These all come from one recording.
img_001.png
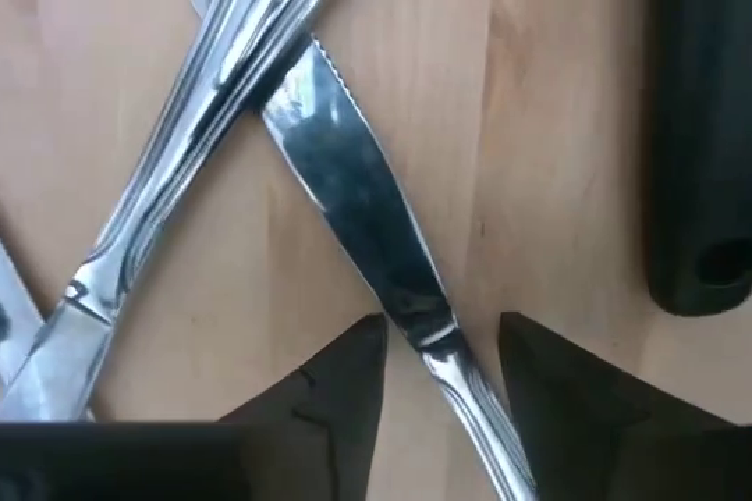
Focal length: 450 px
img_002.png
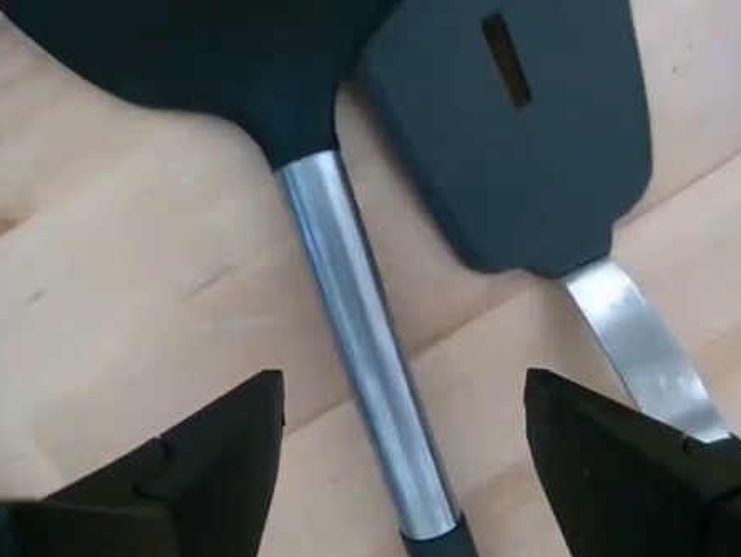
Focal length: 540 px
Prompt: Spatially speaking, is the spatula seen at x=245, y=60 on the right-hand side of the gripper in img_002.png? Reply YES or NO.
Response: NO

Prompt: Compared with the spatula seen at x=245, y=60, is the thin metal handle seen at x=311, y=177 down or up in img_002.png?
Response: Down

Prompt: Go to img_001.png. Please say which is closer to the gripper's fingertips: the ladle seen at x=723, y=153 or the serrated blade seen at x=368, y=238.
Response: The serrated blade

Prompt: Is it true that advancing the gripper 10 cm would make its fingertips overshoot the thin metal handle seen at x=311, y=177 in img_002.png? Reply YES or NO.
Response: YES

